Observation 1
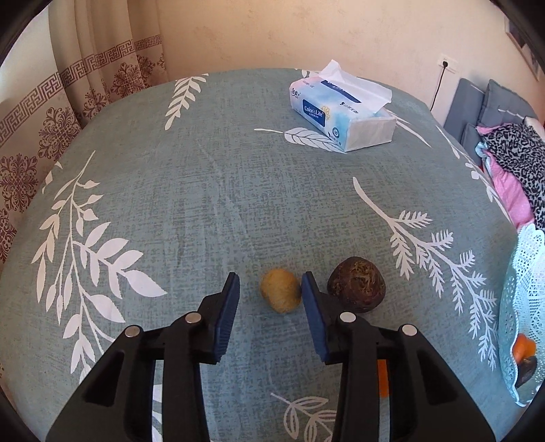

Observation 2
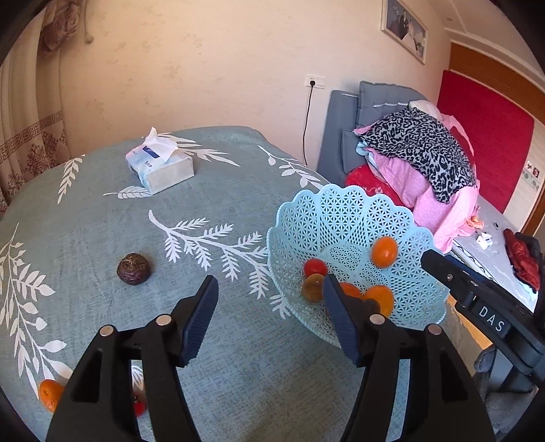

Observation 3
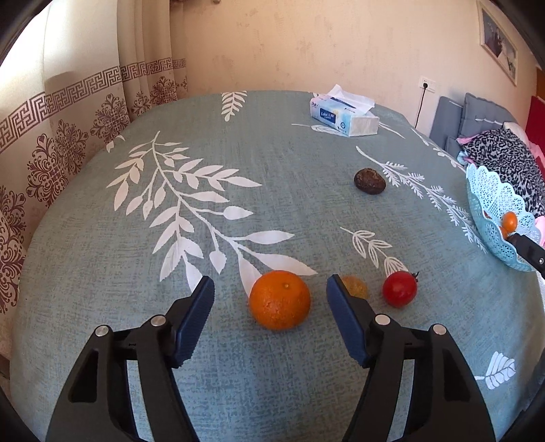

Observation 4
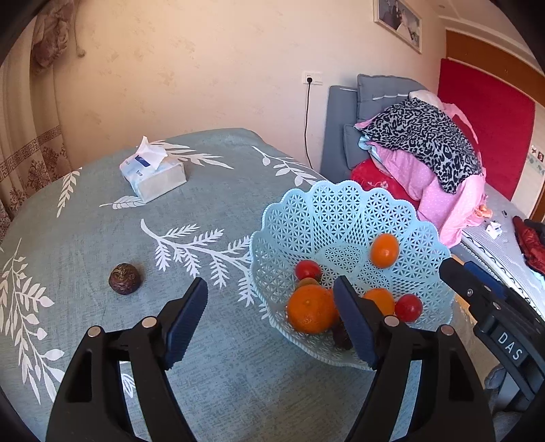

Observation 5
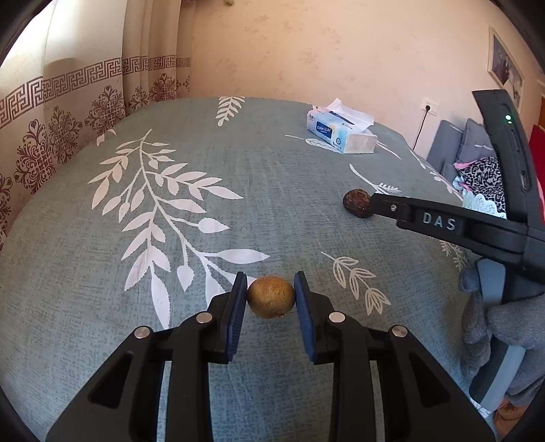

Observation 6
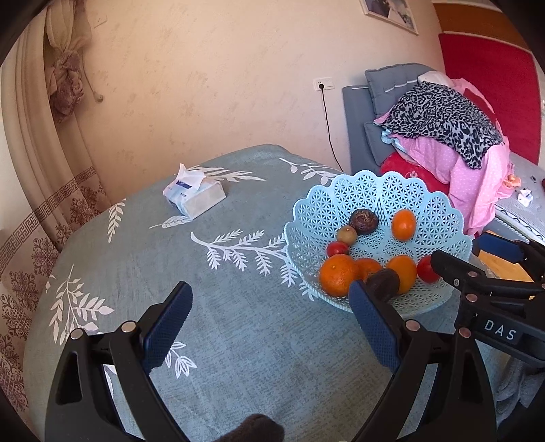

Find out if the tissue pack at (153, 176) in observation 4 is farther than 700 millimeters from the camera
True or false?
false
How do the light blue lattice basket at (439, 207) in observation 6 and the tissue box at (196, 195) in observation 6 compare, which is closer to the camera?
light blue lattice basket
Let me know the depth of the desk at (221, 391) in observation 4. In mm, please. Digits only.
128
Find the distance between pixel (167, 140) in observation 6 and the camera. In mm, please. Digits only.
979
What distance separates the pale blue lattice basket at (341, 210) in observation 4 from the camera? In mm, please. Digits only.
258
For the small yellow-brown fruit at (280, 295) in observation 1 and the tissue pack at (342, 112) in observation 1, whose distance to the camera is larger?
tissue pack
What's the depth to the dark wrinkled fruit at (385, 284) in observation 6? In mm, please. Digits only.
152
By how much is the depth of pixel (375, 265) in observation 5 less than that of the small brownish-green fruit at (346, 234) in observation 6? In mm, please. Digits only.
63
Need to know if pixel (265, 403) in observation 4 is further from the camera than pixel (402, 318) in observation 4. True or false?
false
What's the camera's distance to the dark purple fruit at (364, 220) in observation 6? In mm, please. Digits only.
250
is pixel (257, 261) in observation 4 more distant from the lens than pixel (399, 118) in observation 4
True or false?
false
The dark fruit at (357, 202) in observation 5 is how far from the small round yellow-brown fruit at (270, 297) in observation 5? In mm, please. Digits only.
161
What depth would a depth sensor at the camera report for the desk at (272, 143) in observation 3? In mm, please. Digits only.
308
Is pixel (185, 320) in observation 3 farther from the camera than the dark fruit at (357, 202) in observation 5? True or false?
false
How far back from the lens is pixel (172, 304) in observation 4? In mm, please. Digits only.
83
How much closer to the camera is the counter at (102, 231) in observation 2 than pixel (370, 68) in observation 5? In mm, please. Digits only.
610
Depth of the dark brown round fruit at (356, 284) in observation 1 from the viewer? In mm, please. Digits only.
119
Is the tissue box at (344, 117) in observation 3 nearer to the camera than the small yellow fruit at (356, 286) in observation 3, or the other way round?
small yellow fruit
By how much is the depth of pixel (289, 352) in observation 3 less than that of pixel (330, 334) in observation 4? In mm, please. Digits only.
38
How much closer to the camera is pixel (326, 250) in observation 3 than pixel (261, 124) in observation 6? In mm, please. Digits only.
992
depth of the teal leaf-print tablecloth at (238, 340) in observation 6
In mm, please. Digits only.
190
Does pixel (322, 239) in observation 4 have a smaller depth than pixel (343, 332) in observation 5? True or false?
false
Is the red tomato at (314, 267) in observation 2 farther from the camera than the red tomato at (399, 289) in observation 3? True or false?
true
